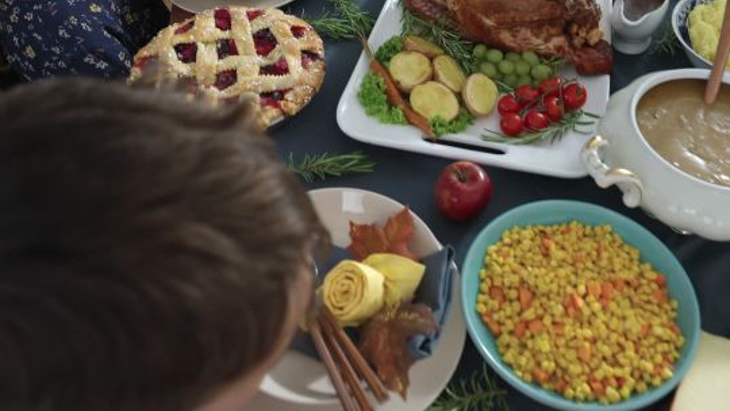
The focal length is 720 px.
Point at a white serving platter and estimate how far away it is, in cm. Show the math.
Pixel: (471, 138)
Edges: (344, 92), (600, 114)
Apparent span = √((600 - 344)² + (114 - 92)²) = 257 px
Actual span ≈ 32.5 cm
Depth = focal length · actual span / apparent span = 720 · 32.5 / 257 = 91.1 cm
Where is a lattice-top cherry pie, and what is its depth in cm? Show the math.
Pixel: (242, 58)
Edges: (141, 49), (325, 69)
Apparent span = √((325 - 141)² + (69 - 49)²) = 185 px
Actual span ≈ 25.5 cm
Depth = focal length · actual span / apparent span = 720 · 25.5 / 185 = 99.2 cm
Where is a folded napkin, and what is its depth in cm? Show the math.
Pixel: (425, 295)
Edges: (295, 337), (453, 287)
Apparent span = √((453 - 295)² + (337 - 287)²) = 166 px
Actual span ≈ 16.8 cm
Depth = focal length · actual span / apparent span = 720 · 16.8 / 166 = 72.9 cm
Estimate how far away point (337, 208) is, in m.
0.81
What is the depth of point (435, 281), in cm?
72.4
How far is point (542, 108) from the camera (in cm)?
92.8
